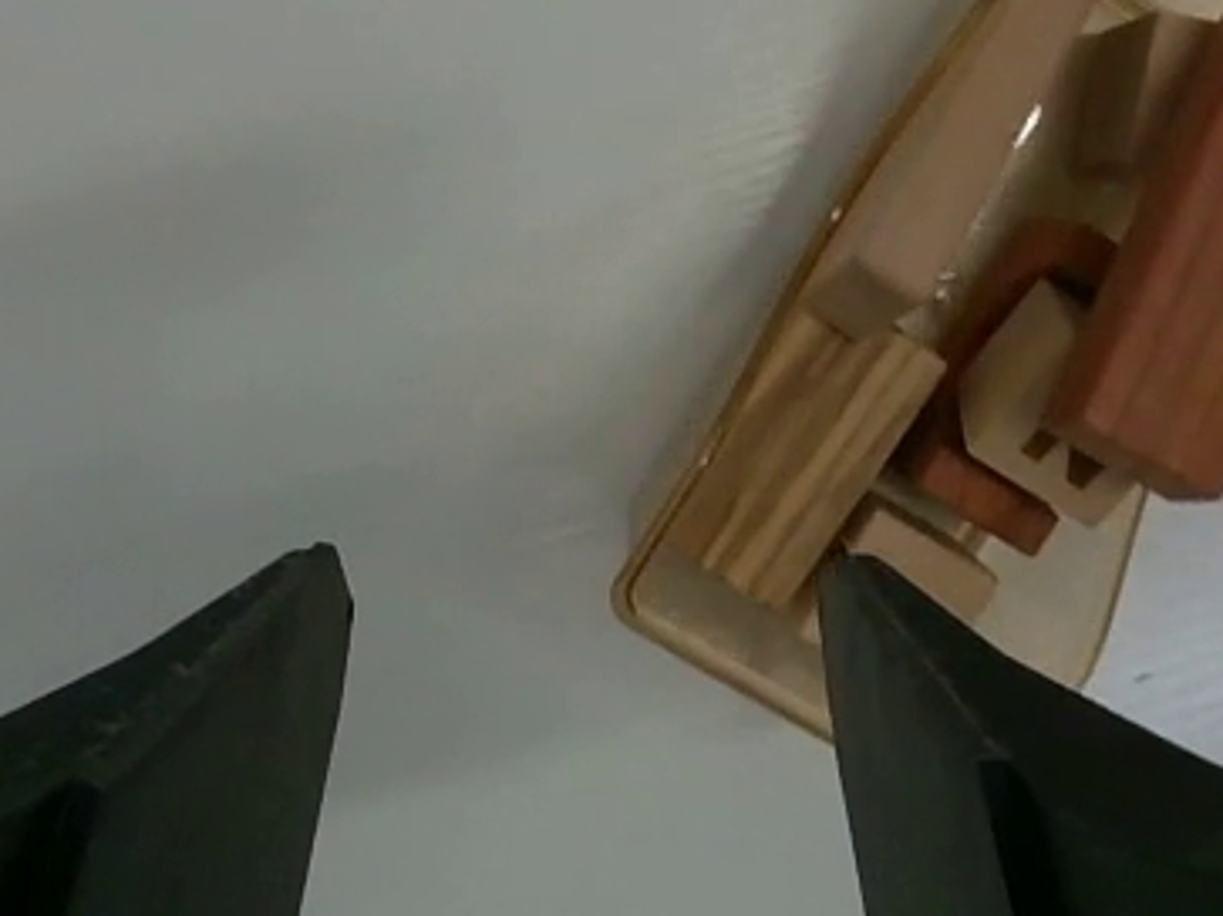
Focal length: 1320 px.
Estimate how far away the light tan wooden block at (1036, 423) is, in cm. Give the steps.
True size ≈ 3.9 cm
Endpoints: (1007, 317), (1062, 514)
Size in the image = √((1062 − 1007)² + (514 − 317)²) = 205 px
Distance = focal length × true size / size in the image = 1320 × 3.9 / 205 = 25.1 cm
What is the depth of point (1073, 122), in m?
0.267
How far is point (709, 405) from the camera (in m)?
0.283
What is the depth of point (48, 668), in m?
0.289
